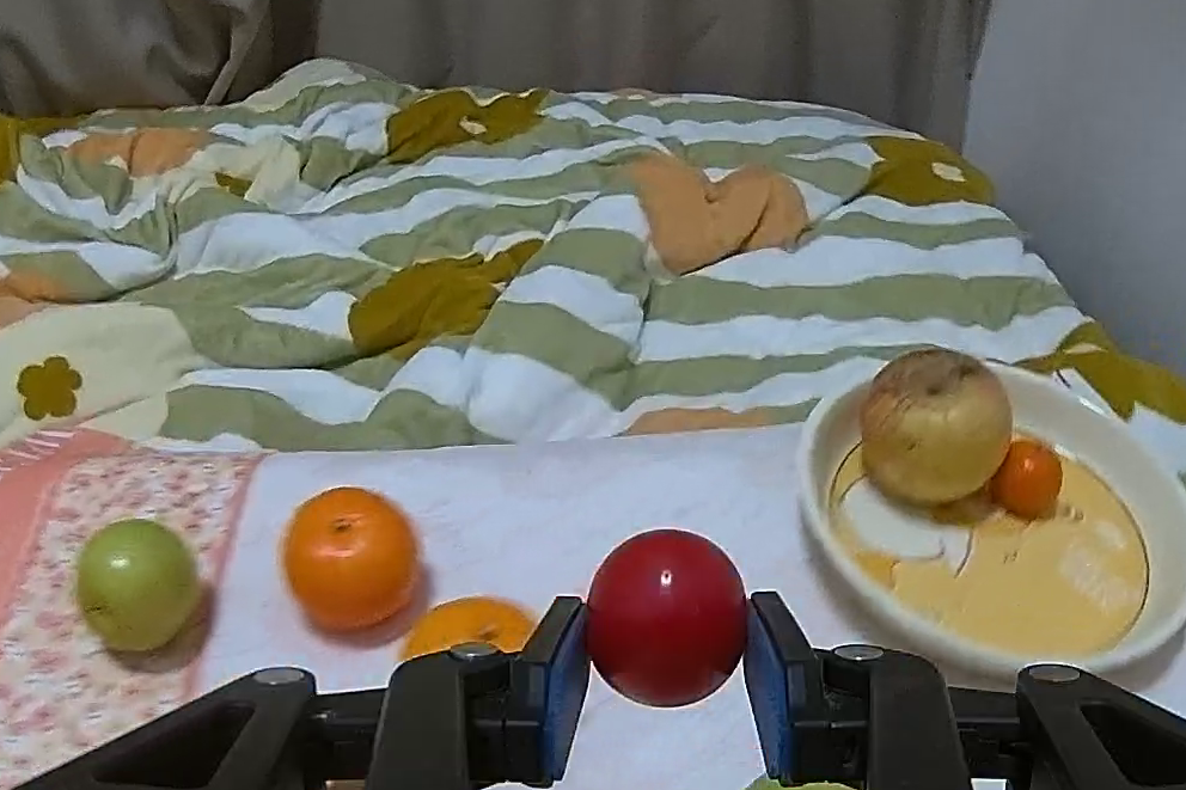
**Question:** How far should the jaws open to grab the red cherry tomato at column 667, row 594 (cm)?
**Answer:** 2.5

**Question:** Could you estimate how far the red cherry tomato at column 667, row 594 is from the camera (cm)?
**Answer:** 13.8

